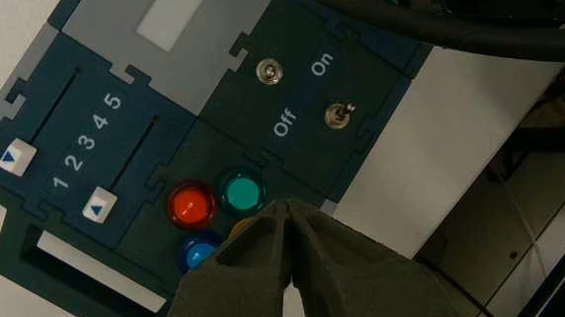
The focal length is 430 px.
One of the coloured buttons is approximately 31mm in width.
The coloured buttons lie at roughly 265mm from the camera.
